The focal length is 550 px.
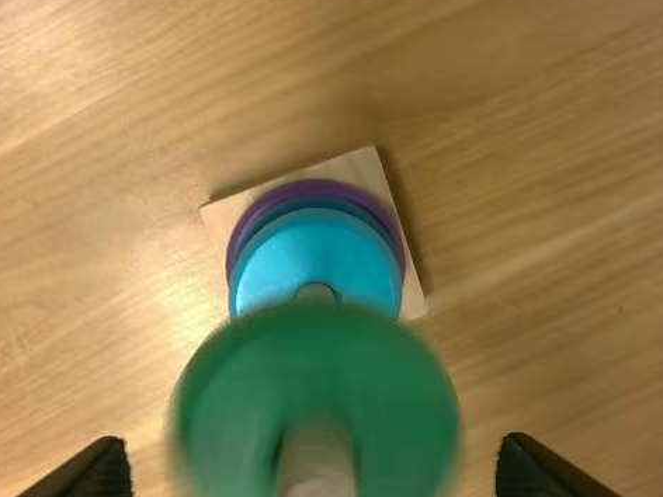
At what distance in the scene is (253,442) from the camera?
0.338 feet

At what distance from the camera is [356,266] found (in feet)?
0.637

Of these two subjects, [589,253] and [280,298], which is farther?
[589,253]

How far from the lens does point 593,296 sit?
0.930ft

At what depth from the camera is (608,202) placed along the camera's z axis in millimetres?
273

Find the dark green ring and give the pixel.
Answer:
[259,400]

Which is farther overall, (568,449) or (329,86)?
(568,449)

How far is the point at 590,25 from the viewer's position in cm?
25.3

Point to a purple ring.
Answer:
(306, 191)

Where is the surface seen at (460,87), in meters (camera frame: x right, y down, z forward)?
(0.058, -0.073, 0.257)

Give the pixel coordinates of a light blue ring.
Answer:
(313,252)

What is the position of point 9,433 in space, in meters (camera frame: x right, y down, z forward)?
(-0.178, 0.102, 0.289)

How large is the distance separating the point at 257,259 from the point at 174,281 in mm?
98

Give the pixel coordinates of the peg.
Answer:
(316, 490)

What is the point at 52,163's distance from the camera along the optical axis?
0.257 metres

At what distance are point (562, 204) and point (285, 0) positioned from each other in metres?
0.161

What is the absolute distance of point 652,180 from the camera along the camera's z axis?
0.271 meters

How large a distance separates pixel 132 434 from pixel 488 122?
9.62 inches

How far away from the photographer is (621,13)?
25.3 centimetres

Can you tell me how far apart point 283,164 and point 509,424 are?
184 mm

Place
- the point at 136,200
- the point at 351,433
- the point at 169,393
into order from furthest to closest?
1. the point at 169,393
2. the point at 136,200
3. the point at 351,433
